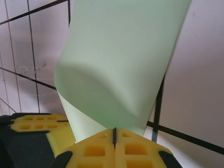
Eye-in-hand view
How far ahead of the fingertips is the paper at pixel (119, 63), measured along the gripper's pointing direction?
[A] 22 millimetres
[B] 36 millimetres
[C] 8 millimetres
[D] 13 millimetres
B
